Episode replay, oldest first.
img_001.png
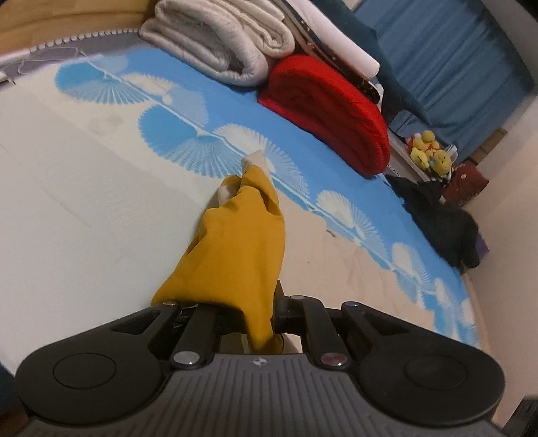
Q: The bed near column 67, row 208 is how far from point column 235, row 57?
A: 74.2cm
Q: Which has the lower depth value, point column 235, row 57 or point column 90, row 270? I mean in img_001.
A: point column 90, row 270
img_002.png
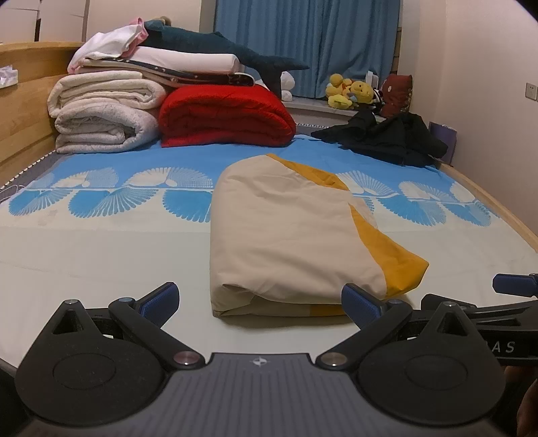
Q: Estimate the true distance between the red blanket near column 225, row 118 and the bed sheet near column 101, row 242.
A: 71.6cm
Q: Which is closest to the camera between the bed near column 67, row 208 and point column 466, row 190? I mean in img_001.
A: the bed near column 67, row 208
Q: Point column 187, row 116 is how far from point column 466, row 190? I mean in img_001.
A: 179.0cm
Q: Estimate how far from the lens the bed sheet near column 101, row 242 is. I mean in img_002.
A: 43.4cm
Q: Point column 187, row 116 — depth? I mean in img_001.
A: 53.3cm
